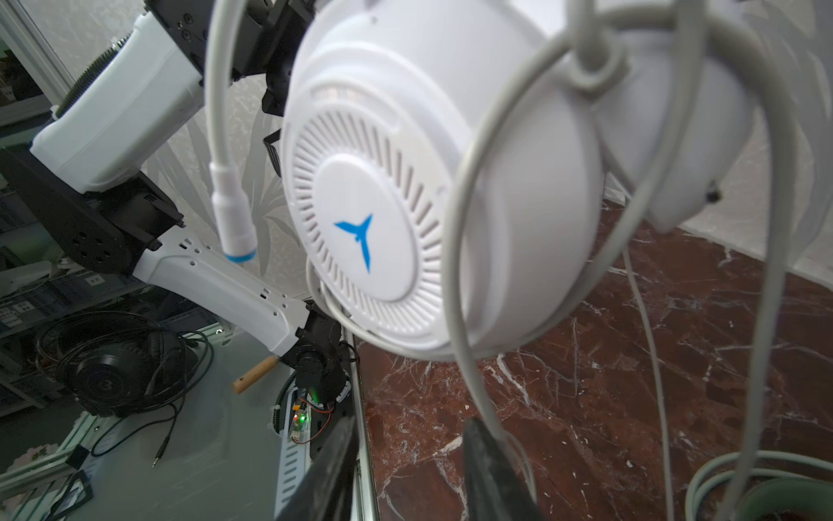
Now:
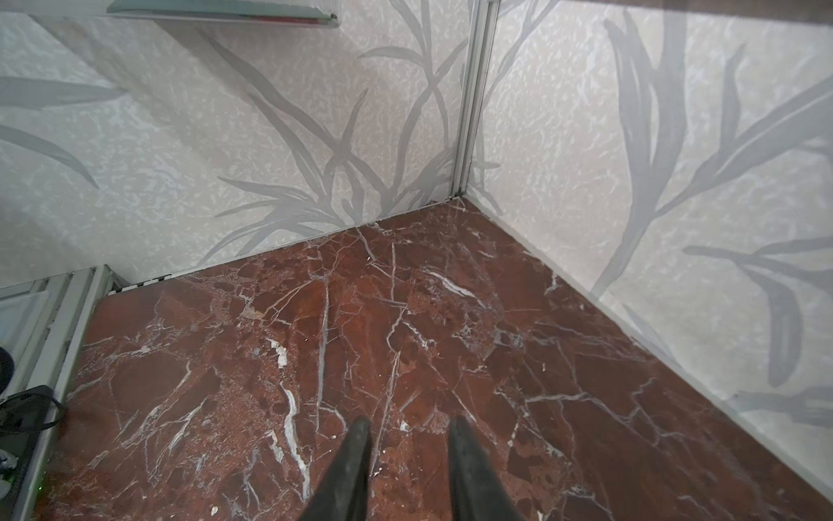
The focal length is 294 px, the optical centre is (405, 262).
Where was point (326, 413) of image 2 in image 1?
[526, 356]
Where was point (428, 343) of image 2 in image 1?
[601, 310]
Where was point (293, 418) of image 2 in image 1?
[502, 359]
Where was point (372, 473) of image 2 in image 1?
[577, 393]
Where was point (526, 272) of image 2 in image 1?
[691, 250]
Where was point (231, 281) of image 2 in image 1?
hidden
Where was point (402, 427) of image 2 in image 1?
[594, 366]
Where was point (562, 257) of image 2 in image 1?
[734, 233]
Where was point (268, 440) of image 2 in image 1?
[489, 371]
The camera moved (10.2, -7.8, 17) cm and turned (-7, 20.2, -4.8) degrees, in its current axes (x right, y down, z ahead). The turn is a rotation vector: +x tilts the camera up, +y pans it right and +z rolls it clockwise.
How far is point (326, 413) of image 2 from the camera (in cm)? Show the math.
Match in image 1: (526, 356)
Lens distortion: small, but non-square pixels can throw off triangulation
Depth ≈ 34.7 cm
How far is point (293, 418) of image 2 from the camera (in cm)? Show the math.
Match in image 1: (502, 359)
Lens distortion: small, but non-square pixels can throw off triangulation
Depth ≈ 34.2 cm
